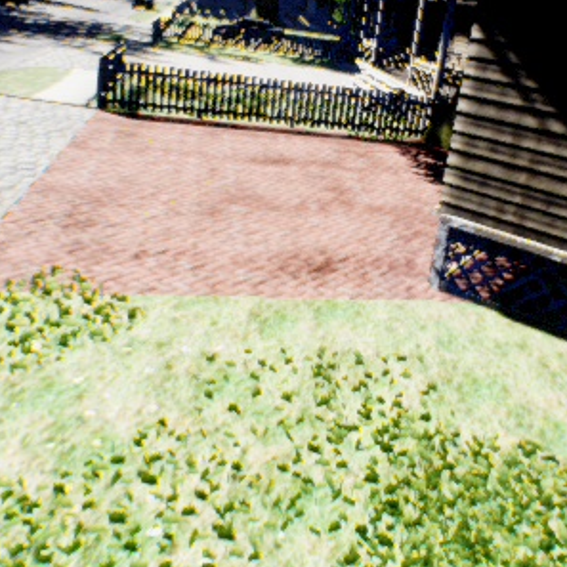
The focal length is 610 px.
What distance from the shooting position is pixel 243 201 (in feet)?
34.8

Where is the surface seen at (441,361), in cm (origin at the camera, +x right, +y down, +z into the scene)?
(173, 80, 666)

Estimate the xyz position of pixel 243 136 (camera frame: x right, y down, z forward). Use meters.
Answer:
(-0.96, -3.70, 15.00)

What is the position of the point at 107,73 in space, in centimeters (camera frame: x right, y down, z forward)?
(-441, -540, 1547)

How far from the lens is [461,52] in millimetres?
26897

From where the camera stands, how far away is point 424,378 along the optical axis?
6354 mm

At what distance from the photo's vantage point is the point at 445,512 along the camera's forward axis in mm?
4840

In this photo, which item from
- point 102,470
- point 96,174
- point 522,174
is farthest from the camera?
point 96,174

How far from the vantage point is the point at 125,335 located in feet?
21.7

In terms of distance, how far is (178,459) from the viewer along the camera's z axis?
16.5ft

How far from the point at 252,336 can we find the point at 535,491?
309 cm

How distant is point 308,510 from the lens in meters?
4.77

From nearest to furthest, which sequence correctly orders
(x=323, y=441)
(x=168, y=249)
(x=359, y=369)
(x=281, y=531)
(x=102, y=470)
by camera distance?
1. (x=281, y=531)
2. (x=102, y=470)
3. (x=323, y=441)
4. (x=359, y=369)
5. (x=168, y=249)

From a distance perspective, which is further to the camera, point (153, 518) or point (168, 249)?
point (168, 249)

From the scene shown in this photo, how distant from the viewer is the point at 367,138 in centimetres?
1649

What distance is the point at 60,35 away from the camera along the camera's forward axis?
98.4 feet

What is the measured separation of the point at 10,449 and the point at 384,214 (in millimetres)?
7222

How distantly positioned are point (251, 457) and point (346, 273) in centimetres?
367

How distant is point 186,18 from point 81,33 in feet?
92.4

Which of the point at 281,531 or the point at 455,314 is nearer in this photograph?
the point at 281,531

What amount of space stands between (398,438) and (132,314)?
308 cm

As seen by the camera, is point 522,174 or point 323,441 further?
point 522,174

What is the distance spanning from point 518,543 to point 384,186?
8728 mm
